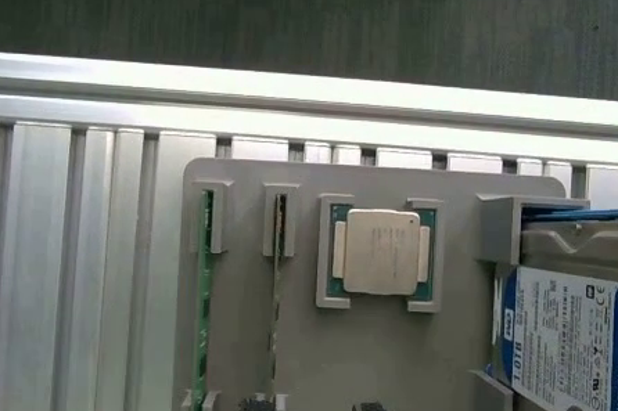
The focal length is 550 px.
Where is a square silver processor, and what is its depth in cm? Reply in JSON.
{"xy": [381, 240], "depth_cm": 27.9}
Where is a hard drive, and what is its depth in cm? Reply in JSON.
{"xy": [607, 353], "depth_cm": 19.2}
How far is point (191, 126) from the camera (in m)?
0.298
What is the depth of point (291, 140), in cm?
30.1
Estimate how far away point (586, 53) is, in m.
1.163
